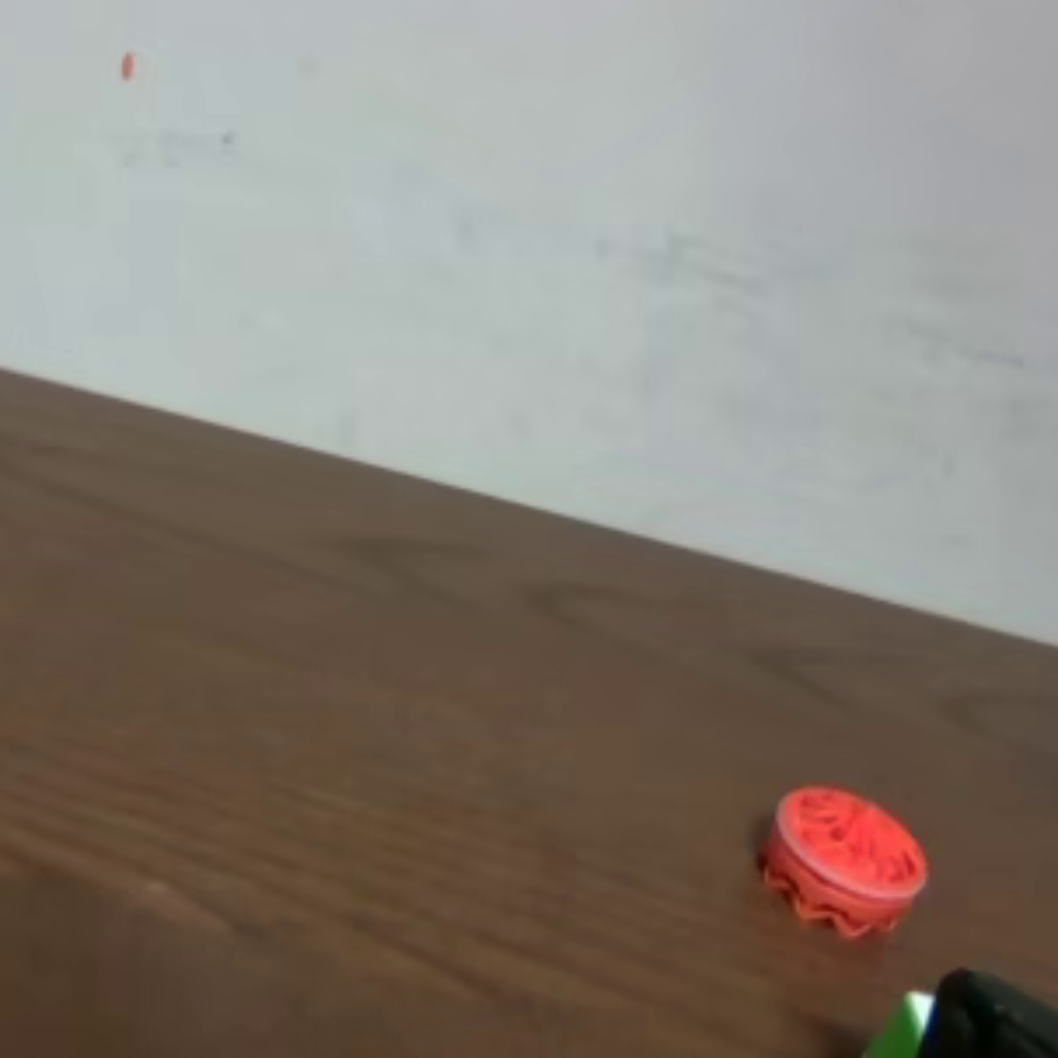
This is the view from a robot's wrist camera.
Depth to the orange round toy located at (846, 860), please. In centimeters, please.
It's 37.5 centimeters away.
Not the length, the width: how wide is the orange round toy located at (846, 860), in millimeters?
Close to 49 millimeters.
